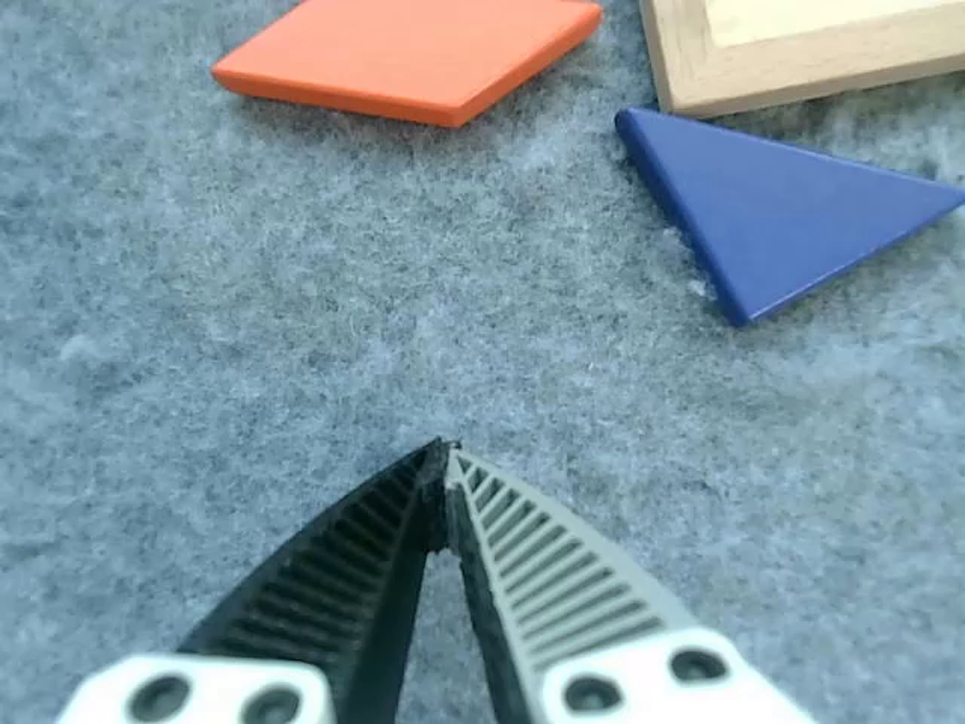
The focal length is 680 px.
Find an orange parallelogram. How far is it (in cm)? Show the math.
Location: (406, 53)
Edge pixels: (216, 63), (551, 63)
Size in the image = 551 − 216 = 335 px
Real size ≈ 6.3 cm
Depth = focal length × real size ÷ size in the image = 680 × 6.3 ÷ 335 = 12.8 cm
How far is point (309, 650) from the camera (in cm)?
8.1
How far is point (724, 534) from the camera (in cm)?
12.5
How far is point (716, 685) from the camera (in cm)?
7.0
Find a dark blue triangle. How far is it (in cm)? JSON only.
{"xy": [783, 211], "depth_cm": 12.0}
